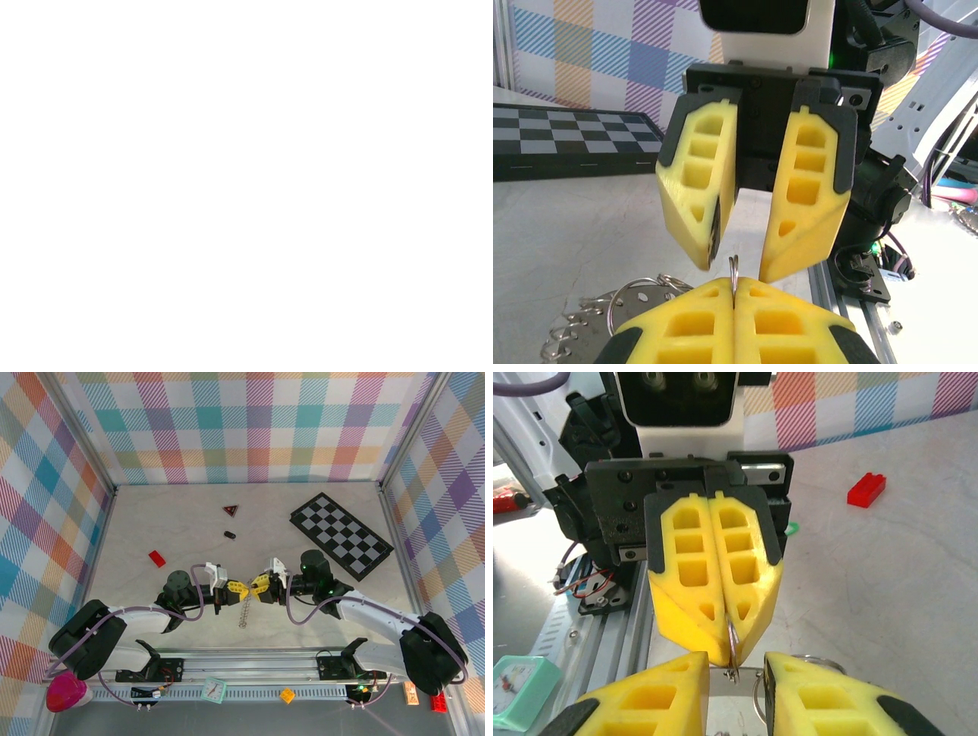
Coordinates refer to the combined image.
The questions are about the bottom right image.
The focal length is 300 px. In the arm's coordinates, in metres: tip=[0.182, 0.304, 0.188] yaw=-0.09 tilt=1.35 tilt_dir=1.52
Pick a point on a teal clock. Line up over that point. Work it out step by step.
Teal clock: pixel (522, 690)
Going straight down, the gripper lands at: (736, 667)
Error right in the image ≈ -0.225 m
Error up in the image ≈ 0.082 m, ignoring height (the point only appears below the landing spot because of the viewpoint)
Image right, in the arm's axes = (cos(yaw), sin(yaw)) = (cos(-0.09), sin(-0.09)) = (0.996, -0.090)
Image up, in the arm's axes = (-sin(yaw), cos(yaw)) = (0.090, 0.996)
Move = error right · image right + error up · image up = -0.225 · (0.996, -0.090) + 0.082 · (0.090, 0.996) = (-0.217, 0.102) m
New position = tip + move = (0.182, 0.304) + (-0.217, 0.102) = (-0.035, 0.406) m
Distance to move = √((-0.217)² + 0.102²) = 0.240 m
Lined up before the move (within 0.02 m)? 0.240 ≥ 0.02, so no
